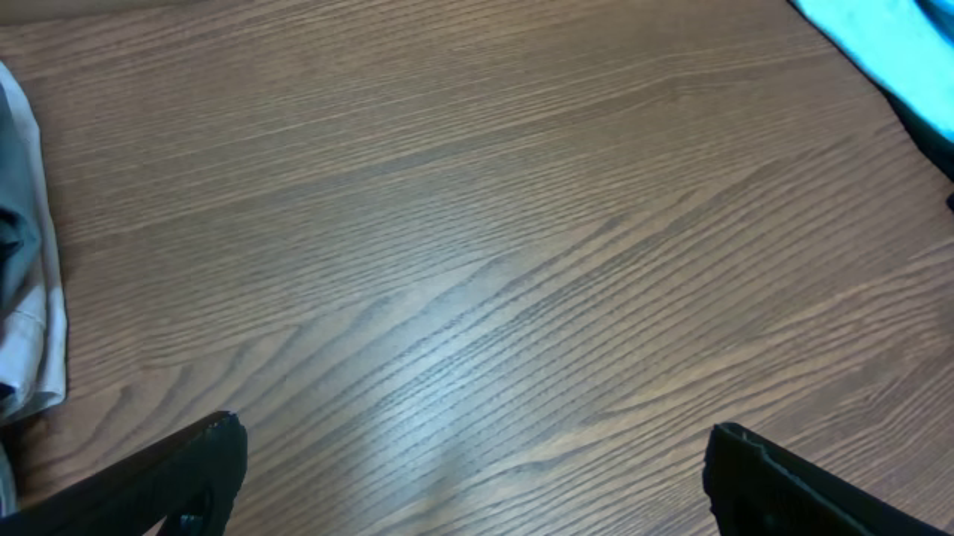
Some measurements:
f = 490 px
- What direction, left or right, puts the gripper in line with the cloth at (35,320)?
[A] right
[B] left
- [B] left
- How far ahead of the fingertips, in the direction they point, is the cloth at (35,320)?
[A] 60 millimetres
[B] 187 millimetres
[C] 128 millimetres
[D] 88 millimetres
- [C] 128 millimetres
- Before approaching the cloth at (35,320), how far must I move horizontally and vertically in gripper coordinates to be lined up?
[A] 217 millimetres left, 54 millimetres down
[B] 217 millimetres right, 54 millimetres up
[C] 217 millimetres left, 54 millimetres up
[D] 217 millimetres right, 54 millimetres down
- [A] 217 millimetres left, 54 millimetres down
